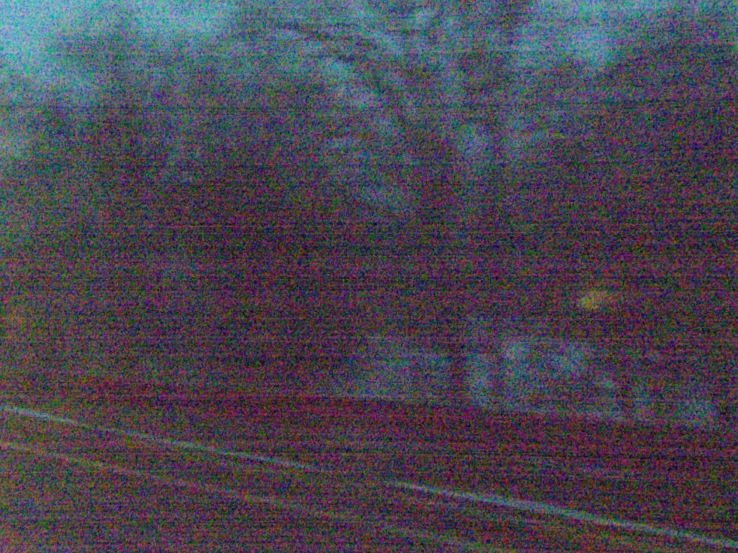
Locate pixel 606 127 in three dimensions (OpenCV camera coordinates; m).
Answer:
(9.17, -5.75, 32.11)

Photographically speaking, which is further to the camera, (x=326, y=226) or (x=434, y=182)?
(x=326, y=226)

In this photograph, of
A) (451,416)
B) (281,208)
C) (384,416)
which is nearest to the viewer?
(384,416)

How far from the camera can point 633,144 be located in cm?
3050

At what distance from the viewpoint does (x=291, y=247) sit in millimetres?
42886

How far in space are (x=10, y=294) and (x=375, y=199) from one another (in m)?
28.0

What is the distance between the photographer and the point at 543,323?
82.9 feet

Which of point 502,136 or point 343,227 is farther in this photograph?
point 343,227

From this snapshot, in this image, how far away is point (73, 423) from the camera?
96.9ft

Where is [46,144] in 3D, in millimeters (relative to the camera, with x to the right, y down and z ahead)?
(-19431, -7840, 42811)

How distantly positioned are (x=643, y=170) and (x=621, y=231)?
5475 mm

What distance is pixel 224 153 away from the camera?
3417cm

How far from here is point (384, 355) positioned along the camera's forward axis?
3008 cm

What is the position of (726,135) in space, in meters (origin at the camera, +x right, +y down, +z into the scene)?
(13.05, -5.12, 31.15)

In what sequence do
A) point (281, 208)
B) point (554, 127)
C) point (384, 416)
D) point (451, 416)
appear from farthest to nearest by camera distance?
point (281, 208) → point (554, 127) → point (451, 416) → point (384, 416)

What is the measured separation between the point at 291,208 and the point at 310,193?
4095 millimetres

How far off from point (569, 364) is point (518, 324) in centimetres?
527

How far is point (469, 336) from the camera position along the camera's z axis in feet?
102

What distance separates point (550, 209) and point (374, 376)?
891cm

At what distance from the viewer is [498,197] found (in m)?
32.6

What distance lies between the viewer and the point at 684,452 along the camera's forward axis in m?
18.9

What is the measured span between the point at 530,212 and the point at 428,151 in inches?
301

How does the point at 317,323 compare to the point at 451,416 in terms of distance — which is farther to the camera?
the point at 317,323
